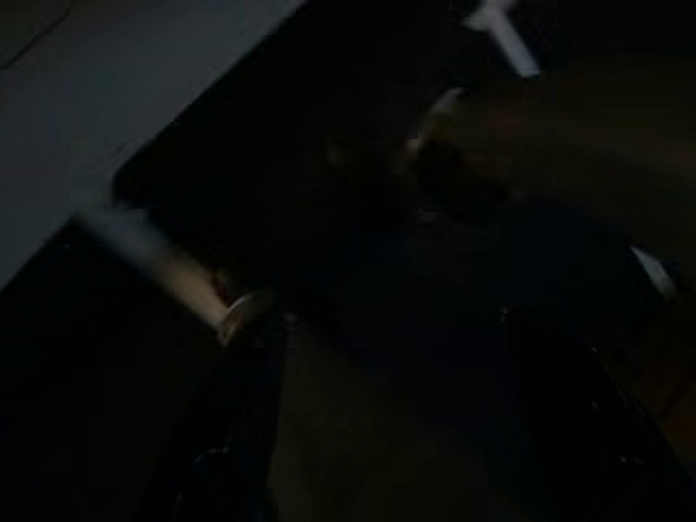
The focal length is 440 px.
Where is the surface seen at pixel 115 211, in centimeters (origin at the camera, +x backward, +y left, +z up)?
(-56.5, 31.2, 5.7)

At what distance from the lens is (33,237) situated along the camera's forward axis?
0.538m

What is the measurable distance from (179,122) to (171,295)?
236mm

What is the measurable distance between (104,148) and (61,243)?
13.3 centimetres

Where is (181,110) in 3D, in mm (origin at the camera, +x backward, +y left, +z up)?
(-576, 231, 192)

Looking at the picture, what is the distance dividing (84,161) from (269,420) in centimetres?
58.4

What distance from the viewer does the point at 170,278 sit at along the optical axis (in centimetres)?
60.2

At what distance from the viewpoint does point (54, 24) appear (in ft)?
1.677

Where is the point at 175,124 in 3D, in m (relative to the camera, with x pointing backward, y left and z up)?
(-0.578, 0.239, 0.174)

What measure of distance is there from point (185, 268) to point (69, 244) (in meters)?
0.145

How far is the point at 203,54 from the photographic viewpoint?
0.580m

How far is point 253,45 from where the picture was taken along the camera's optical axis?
59.8 cm

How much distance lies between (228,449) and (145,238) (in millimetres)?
579

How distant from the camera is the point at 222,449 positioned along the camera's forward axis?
0.226ft

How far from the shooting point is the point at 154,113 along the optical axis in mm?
566

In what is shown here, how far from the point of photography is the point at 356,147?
2.194ft

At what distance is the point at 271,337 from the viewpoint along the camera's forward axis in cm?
9.7

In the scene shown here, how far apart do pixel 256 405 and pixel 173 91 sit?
1.939 ft
